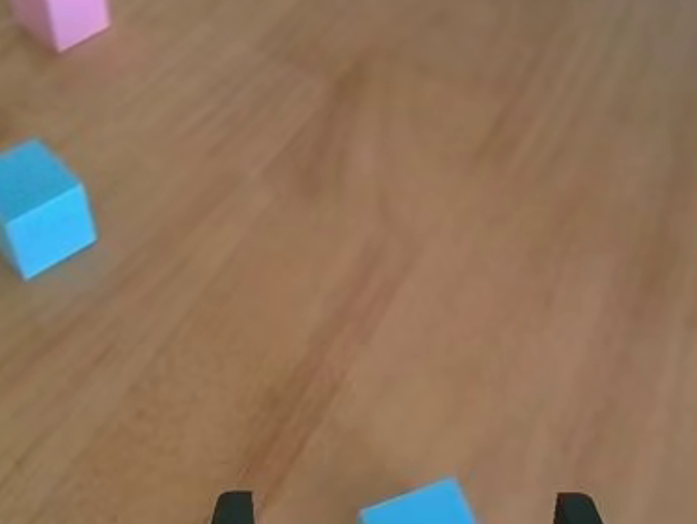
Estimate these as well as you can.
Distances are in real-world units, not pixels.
<question>how far between the spot at pixel x=621, y=144 and the spot at pixel x=304, y=515
Answer in a sentence.</question>
<answer>The spot at pixel x=621, y=144 and the spot at pixel x=304, y=515 are 0.239m apart.</answer>
<question>is the spot at pixel x=362, y=504 nearer to camera compared to the spot at pixel x=491, y=321
True or false?</question>
<answer>True</answer>
<question>what depth is the spot at pixel x=640, y=424 at
Answer in a sentence.</question>
<answer>The distance between the lens and the spot at pixel x=640, y=424 is 0.263m.</answer>
